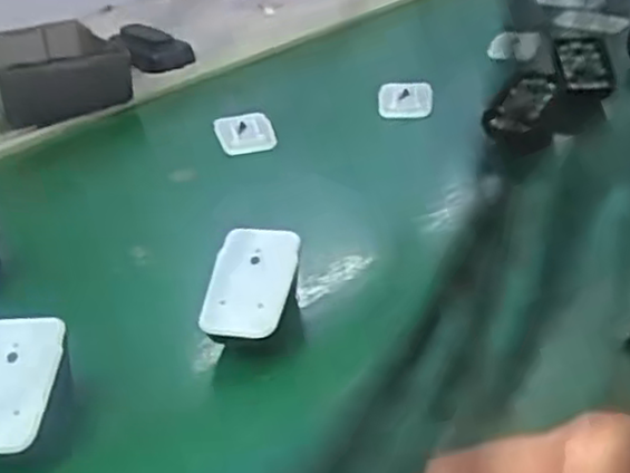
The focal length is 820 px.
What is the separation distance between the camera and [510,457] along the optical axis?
23.1 cm

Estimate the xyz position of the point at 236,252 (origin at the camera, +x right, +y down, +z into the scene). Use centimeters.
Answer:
(-4.2, 0.9, 44.0)

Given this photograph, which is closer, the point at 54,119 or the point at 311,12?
the point at 54,119

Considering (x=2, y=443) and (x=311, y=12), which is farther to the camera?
(x=311, y=12)

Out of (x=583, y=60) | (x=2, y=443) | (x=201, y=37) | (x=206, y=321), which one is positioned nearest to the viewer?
(x=2, y=443)

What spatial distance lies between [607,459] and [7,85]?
57.6 centimetres

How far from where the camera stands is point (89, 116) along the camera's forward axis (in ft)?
2.25

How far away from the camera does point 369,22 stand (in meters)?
0.86

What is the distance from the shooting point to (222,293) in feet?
1.39

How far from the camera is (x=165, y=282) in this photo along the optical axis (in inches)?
24.67

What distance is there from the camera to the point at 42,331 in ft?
1.28

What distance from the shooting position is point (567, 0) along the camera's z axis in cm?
87.7

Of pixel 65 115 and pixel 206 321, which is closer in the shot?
pixel 206 321

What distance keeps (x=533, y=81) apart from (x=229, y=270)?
0.31m

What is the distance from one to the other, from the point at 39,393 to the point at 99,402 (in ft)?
0.20

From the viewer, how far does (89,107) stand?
0.70 m

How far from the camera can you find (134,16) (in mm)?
907

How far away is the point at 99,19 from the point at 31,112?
0.30 meters

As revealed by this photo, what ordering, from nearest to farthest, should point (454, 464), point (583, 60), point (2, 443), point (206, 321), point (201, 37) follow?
point (454, 464), point (2, 443), point (206, 321), point (583, 60), point (201, 37)

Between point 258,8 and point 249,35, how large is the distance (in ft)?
0.13

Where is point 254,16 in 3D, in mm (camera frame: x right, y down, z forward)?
(-66, -240, 891)

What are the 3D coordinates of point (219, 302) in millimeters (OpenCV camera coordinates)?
(-49, 34, 420)

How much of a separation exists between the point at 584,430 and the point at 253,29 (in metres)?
0.73
